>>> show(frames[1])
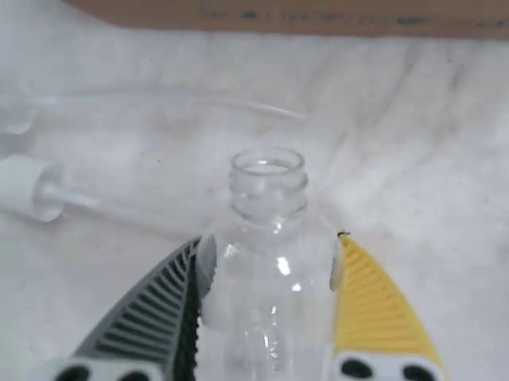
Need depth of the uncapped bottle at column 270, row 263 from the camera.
12.9 centimetres.
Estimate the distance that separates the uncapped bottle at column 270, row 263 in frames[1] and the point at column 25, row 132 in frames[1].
10.3 centimetres.
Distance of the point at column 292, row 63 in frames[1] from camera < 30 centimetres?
Yes.
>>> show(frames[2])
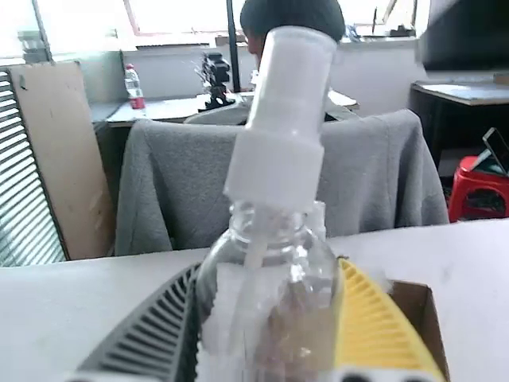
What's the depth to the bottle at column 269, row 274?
12.2 centimetres.
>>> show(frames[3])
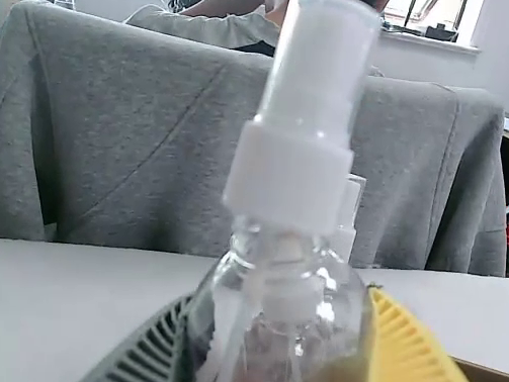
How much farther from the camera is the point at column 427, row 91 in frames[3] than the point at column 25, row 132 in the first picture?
31.2 centimetres.
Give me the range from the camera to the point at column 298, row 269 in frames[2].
12.4 centimetres.
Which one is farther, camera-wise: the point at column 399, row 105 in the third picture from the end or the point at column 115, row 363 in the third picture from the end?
The point at column 399, row 105 in the third picture from the end.
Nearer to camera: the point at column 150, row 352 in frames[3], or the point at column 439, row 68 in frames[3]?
The point at column 150, row 352 in frames[3].
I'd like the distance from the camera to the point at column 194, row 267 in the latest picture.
41.6 centimetres.
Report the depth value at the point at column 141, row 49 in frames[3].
36.9 centimetres.
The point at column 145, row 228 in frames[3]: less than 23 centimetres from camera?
No.
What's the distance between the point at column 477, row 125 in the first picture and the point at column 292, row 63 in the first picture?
6.8 centimetres.
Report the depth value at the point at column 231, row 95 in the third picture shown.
39.5 centimetres.
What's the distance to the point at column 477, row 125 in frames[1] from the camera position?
12.6 centimetres.
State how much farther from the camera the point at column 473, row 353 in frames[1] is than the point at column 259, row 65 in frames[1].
3.2 centimetres.
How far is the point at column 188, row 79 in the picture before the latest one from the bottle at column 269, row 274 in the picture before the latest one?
236.1 centimetres.
